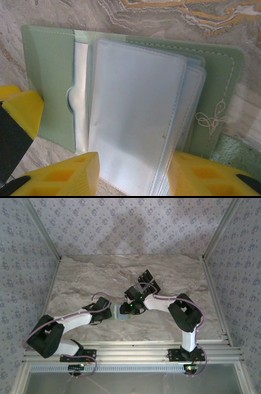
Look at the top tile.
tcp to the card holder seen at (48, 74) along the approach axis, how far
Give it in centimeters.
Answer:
6.1 cm.
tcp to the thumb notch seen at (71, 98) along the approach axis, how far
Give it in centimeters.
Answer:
4.8 cm.
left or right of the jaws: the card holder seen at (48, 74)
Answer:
Left.
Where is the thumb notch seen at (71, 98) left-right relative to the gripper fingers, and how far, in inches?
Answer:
Left by 1.9 in.
